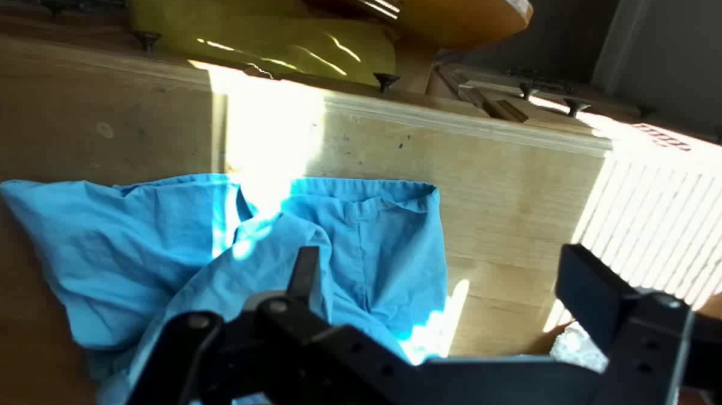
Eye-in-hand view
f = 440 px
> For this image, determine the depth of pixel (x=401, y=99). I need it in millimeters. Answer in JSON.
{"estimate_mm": 459}
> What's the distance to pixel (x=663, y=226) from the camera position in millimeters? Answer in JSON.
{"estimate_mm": 462}
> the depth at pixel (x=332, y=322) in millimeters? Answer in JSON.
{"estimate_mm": 479}
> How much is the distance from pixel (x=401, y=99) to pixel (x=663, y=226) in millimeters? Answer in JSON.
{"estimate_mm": 302}
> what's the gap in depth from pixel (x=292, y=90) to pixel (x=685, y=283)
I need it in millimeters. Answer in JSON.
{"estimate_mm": 69}
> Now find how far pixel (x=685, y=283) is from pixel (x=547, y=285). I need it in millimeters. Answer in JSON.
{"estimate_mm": 149}
